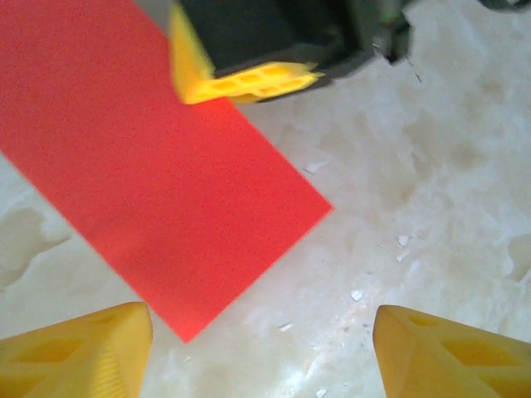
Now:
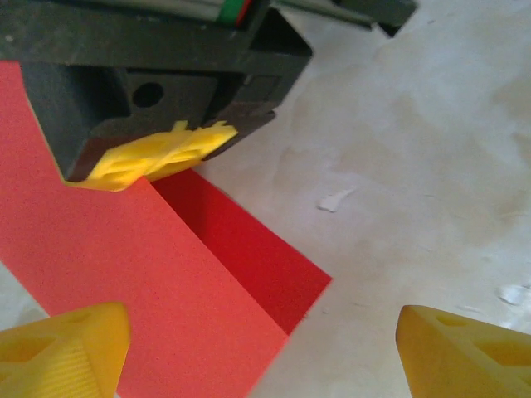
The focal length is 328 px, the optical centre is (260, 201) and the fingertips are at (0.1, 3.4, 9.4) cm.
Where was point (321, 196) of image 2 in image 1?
[307, 162]
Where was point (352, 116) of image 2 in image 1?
[331, 116]
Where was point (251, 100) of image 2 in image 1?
[346, 69]
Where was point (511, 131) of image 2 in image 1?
[411, 150]
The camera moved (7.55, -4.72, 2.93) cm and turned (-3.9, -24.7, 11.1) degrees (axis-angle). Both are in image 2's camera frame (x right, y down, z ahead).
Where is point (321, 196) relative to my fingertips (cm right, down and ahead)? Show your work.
Match in image 1: (307, 162)
Lens distortion: small
Without the rotation = (307, 162) rotated by (3.9, 24.7, -11.1) degrees = (459, 105)
Shift in x = 459 - 321 = 138 px
Pixels from centre = 459 - 260 = 199 px
Depth = (focal length * move right - pixels from centre * move ahead) / shift = (328 * 7.55 - 199 * 2.93) / 138 = (2476.4 - 583.07) / 138 = 1893.33 / 138 = 13.7 cm
Right of the camera = (x - centre x) * depth / focal length = (321 - 260) * 13.7 / 328 = 2.5 cm
Down from the camera = (y - centre y) * depth / focal length = (196 - 201) * 13.7 / 328 = -0.2 cm
From the fingertips = (right, down, depth) - fingertips = (2.5, -0.2, 13.7) - (0.1, 3.4, 9.4) = (2.4, -3.6, 4.3) cm
Between the fingers? no
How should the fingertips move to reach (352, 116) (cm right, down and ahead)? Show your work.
Match in image 1: (331, 116)
Lens distortion: small
Without the rotation = (331, 116) rotated by (3.9, 24.7, -11.1) degrees = (483, 40)
Shift in x = 483 - 352 = 131 px
Pixels from centre = 483 - 260 = 223 px
Depth = (focal length * move right - pixels from centre * move ahead) / shift = (328 * 7.55 - 223 * 2.93) / 131 = (2476.4 - 653.39) / 131 = 1823.01 / 131 = 13.9 cm
Right of the camera = (x - centre x) * depth / focal length = (352 - 260) * 13.9 / 328 = 3.9 cm
Down from the camera = (y - centre y) * depth / focal length = (116 - 201) * 13.9 / 328 = -3.6 cm
From the fingertips = (right, down, depth) - fingertips = (3.9, -3.6, 13.9) - (0.1, 3.4, 9.4) = (3.8, -7.0, 4.5) cm
Between the fingers? no
